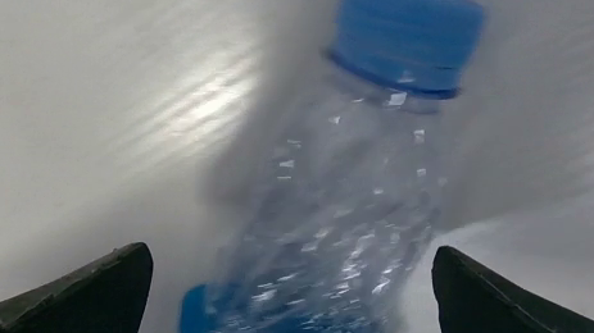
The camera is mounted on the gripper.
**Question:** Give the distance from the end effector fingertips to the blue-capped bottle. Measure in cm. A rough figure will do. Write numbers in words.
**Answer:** two centimetres

